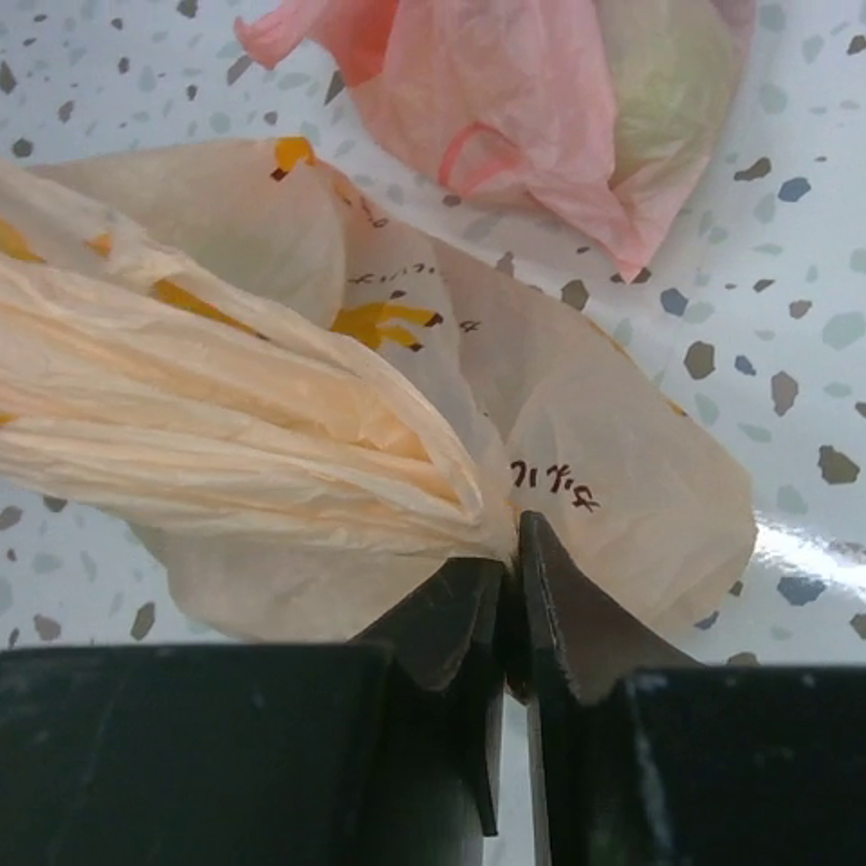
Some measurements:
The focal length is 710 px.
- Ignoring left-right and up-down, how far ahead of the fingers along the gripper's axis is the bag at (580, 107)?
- The bag at (580, 107) is 20.4 cm ahead.
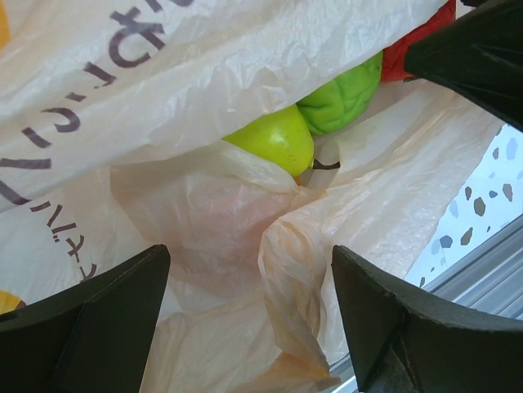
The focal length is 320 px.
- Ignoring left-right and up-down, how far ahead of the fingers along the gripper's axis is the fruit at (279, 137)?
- The fruit at (279, 137) is 3.4 cm ahead.
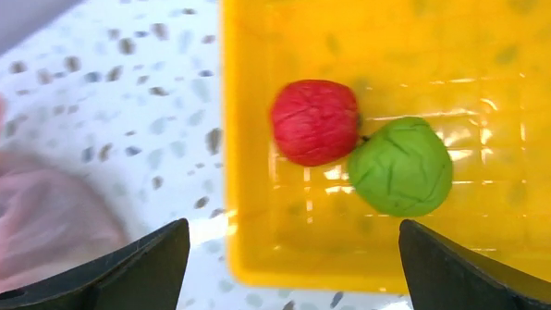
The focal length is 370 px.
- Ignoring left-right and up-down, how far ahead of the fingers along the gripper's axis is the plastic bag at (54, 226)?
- The plastic bag at (54, 226) is 9.2 cm ahead.
